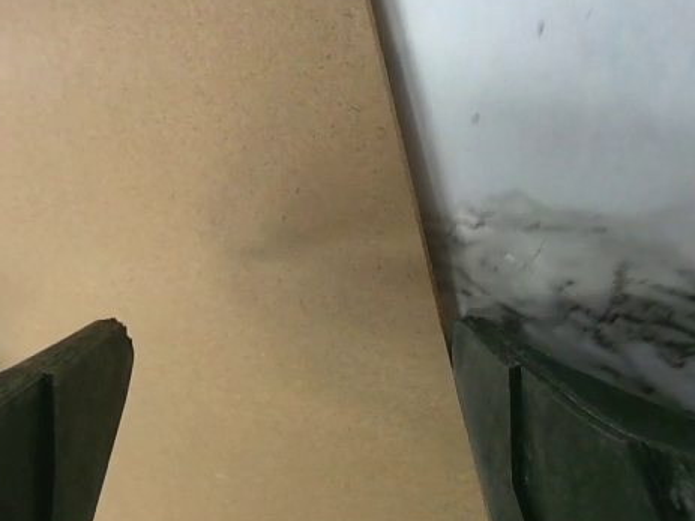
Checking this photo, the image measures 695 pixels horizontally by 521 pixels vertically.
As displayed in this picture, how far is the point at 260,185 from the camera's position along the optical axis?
0.16 meters

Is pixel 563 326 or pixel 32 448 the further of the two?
pixel 563 326

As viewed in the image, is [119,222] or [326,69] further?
[119,222]

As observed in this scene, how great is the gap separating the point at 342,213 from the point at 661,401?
0.08m

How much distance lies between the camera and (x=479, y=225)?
0.13 meters

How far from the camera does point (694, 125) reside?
8.8 centimetres

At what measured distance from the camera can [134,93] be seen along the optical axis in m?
0.17

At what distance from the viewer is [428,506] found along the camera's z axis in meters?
0.18

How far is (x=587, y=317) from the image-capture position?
0.12 m

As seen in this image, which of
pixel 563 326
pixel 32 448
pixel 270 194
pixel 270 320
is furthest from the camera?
pixel 270 320

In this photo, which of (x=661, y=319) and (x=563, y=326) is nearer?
(x=661, y=319)

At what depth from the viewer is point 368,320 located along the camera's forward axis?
16.1 centimetres

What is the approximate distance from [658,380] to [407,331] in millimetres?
60

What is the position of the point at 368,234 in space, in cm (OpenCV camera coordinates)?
(0.5, -0.6, 14.8)

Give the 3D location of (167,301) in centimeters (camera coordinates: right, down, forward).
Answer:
(-6.2, 1.4, 20.0)

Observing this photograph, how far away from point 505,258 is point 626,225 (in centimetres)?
3.1

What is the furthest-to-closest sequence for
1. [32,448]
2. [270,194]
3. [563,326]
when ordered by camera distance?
[270,194]
[563,326]
[32,448]

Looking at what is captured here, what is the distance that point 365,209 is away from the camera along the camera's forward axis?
14.5cm

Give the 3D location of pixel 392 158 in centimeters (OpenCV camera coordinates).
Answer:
(1.0, -2.4, 13.6)

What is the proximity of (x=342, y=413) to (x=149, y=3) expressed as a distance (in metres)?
0.13

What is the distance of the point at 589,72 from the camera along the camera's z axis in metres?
0.10

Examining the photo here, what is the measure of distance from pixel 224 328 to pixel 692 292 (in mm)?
134

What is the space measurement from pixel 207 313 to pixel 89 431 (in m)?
0.08
